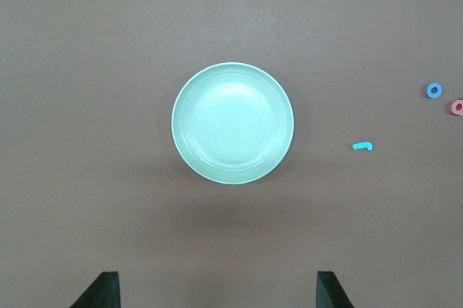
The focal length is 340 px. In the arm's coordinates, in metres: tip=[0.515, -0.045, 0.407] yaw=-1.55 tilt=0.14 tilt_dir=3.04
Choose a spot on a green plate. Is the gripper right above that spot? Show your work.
Green plate: pixel (232, 114)
Spot straight below the gripper: (238, 135)
Offset right in the picture: about -0.008 m
Offset up in the picture: about 0.035 m
Picture right, in the arm's axes = (cos(yaw), sin(yaw)) = (cos(-1.55), sin(-1.55)) = (0.021, -1.000)
Picture up, in the arm's axes = (-sin(yaw), cos(yaw)) = (1.000, 0.021)
Move = offset right * picture right + offset up * picture up = -0.008 * (0.021, -1.000) + 0.035 * (1.000, 0.021) = (0.035, 0.009) m
New position = tip + move = (0.515, -0.045) + (0.035, 0.009) = (0.550, -0.036) m
Distance to move = sqrt(0.035^2 + 0.009^2) = 0.036 m
Lined up (within 0.02 m)? 0.036 >= 0.02, so no
